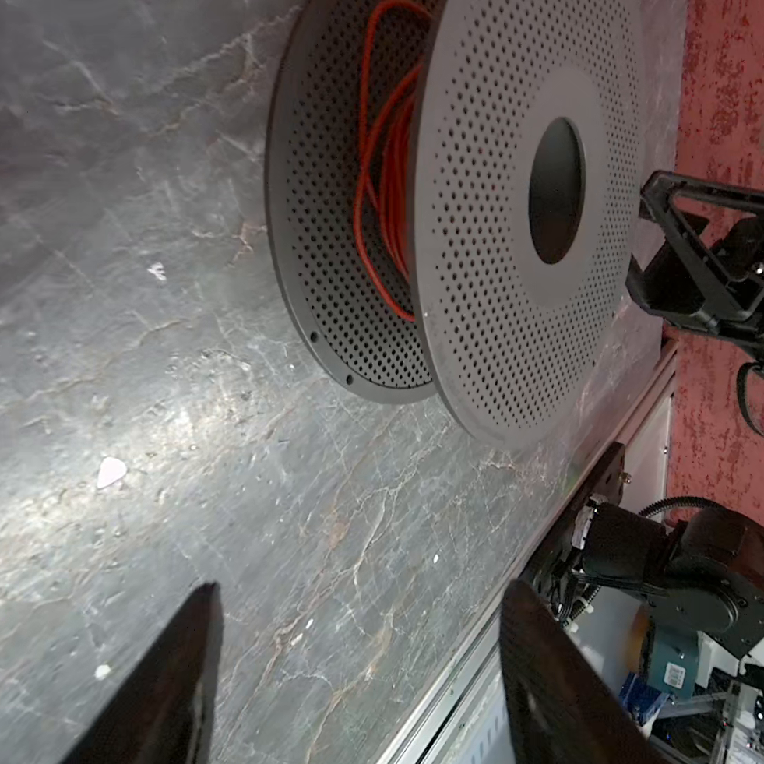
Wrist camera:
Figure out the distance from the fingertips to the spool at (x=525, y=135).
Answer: 0.155 m.
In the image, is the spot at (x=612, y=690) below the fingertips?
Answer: Yes.
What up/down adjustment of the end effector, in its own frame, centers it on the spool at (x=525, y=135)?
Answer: 0.056 m up.
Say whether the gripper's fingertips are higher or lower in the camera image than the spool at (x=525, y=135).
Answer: Lower.
